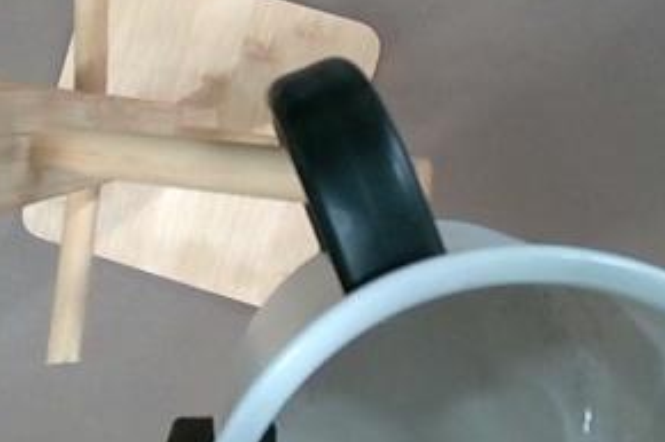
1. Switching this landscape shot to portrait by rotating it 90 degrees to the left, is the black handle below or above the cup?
Below
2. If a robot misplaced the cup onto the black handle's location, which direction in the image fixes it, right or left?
Right
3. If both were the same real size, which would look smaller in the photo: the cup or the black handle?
The cup
